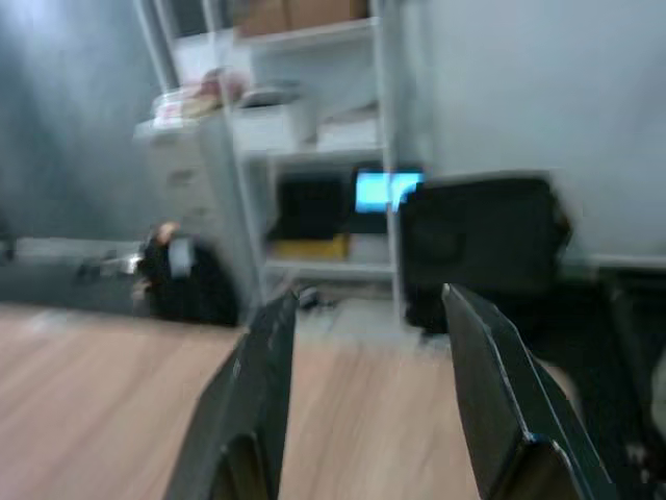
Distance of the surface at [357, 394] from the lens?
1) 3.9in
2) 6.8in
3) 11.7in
3) 11.7in

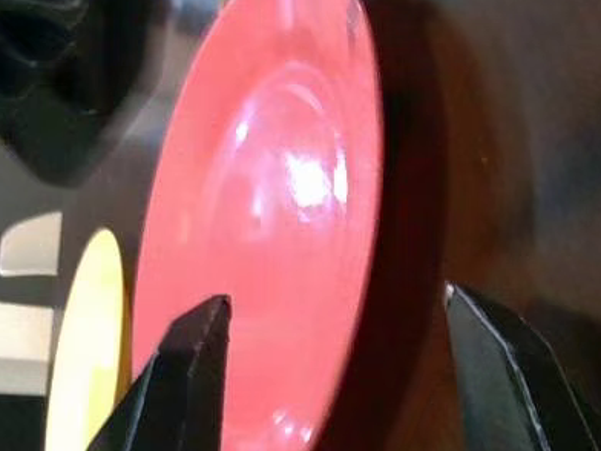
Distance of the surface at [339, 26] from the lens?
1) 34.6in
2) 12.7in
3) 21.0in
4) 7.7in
4) 7.7in

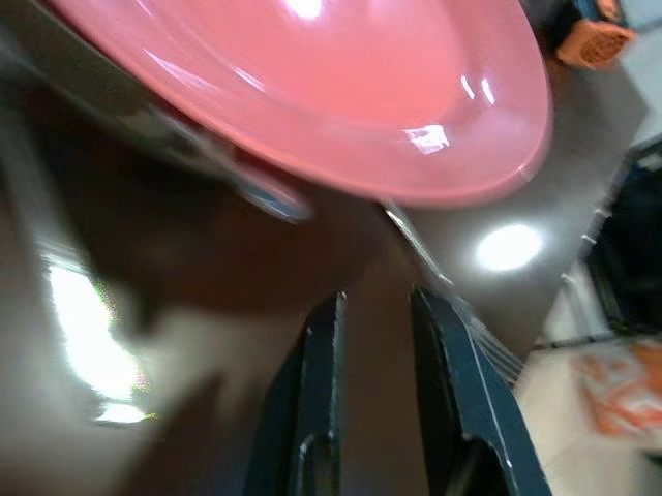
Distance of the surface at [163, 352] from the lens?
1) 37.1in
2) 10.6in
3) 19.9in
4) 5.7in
4) 5.7in

